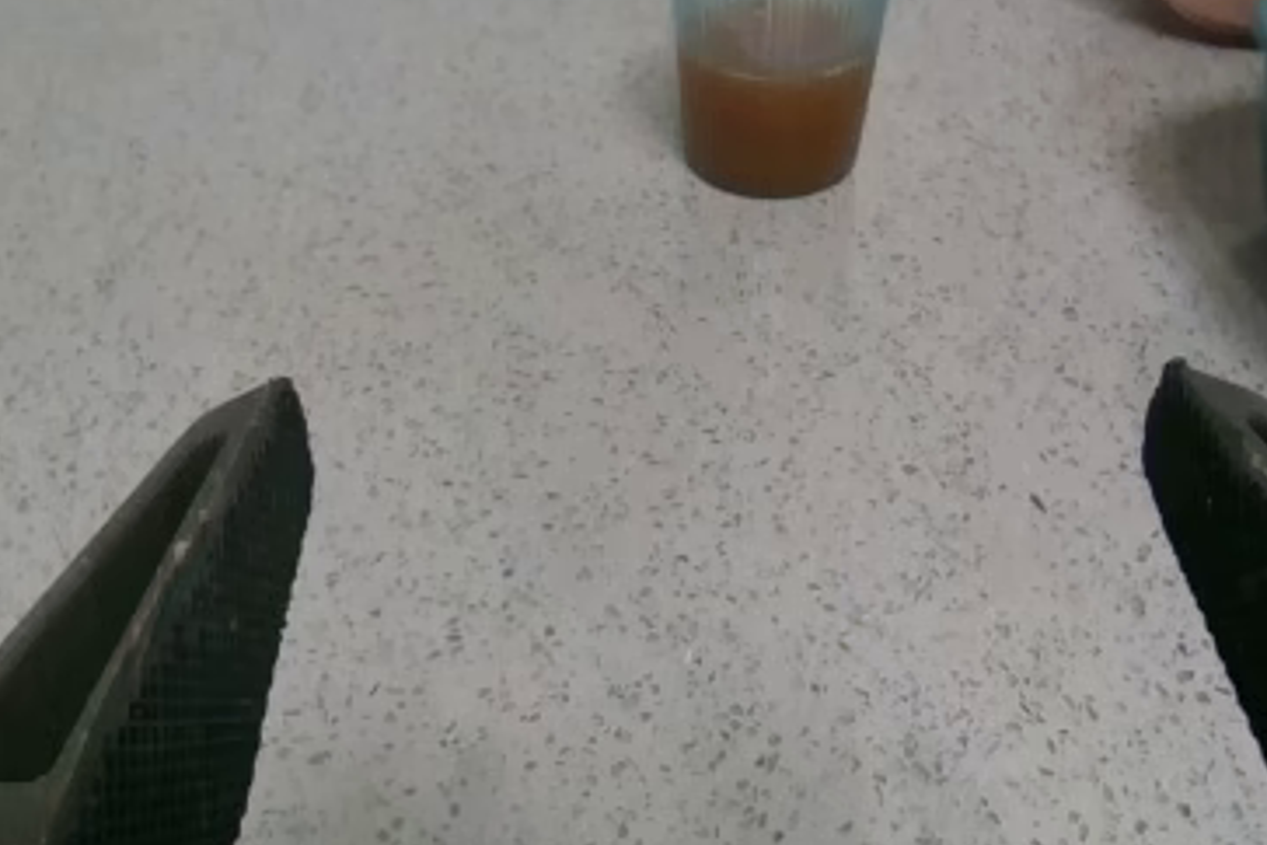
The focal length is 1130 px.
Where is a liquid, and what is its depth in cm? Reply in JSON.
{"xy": [773, 64], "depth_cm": 39.5}
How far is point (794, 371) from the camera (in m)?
0.373
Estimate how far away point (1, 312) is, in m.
0.408
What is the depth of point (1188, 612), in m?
0.303
